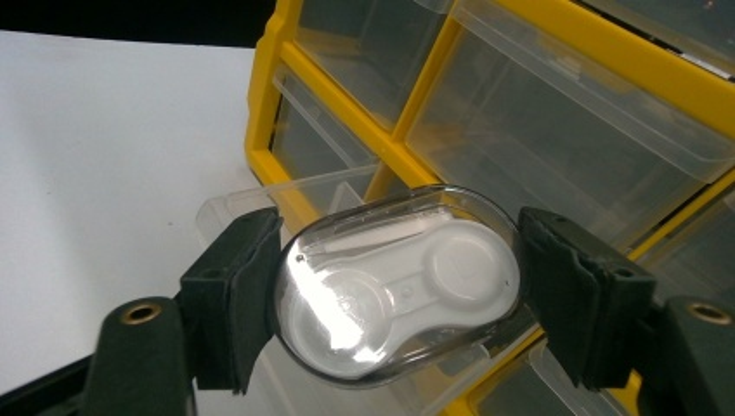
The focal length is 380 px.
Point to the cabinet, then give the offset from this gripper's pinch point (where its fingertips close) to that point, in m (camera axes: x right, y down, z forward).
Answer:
(607, 47), offset (0.075, -0.064, 0.017)

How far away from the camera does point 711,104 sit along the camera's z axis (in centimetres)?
11.4

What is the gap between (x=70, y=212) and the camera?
0.802ft

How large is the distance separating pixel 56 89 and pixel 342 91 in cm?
26.7

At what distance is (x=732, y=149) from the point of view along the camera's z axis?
113mm

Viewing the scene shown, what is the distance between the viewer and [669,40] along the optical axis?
0.124m

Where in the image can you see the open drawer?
(260, 203)

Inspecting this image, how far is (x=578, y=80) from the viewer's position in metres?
0.137

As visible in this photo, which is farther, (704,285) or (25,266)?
(25,266)

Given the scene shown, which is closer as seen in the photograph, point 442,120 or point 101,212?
point 442,120

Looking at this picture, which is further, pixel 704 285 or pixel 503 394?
pixel 503 394

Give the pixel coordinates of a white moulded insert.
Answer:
(399,281)

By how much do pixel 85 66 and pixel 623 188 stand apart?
0.442 metres

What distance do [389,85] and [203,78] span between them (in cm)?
28.7

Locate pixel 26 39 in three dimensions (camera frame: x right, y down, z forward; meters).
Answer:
(-0.320, -0.161, 0.354)

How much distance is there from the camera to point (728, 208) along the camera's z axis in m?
0.118

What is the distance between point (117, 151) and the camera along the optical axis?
295mm

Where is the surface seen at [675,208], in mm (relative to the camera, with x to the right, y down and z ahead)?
(106, 0, 128)

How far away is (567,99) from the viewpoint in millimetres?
146
